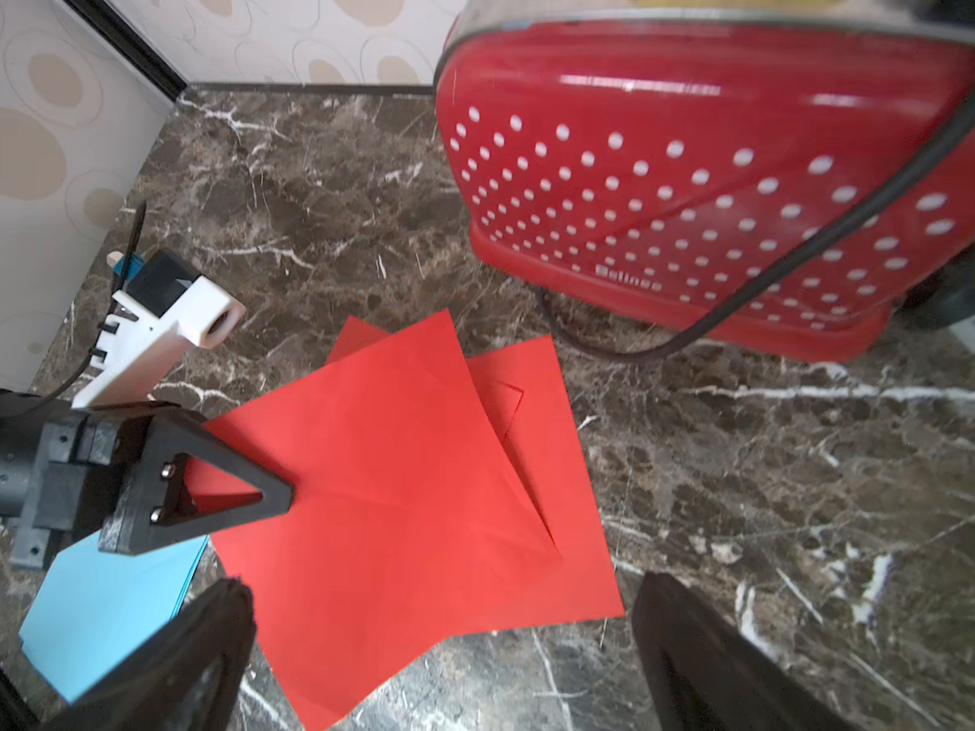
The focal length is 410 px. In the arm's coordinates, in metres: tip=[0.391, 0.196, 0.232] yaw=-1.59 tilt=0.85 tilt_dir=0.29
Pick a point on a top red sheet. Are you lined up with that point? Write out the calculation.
Top red sheet: at (386, 455)
Where the gripper would land if it went straight down: (544, 543)
Offset right in the image ≈ -0.078 m
Offset up in the image ≈ 0.048 m
Image right, in the arm's axes = (cos(yaw), sin(yaw)) = (cos(-1.59), sin(-1.59)) = (-0.019, -1.000)
Image up, in the arm's axes = (-sin(yaw), cos(yaw)) = (1.000, -0.019)
Move = offset right × image right + offset up × image up = -0.078 × (-0.019, -1.000) + 0.048 × (1.000, -0.019) = (0.049, 0.077) m
Target = tip + move = (0.391, 0.196) + (0.049, 0.077) = (0.440, 0.273) m
Length of the move = √(0.049² + 0.077²) = 0.091 m
Lined up (within 0.02 m)? 0.091 ≥ 0.02, so no
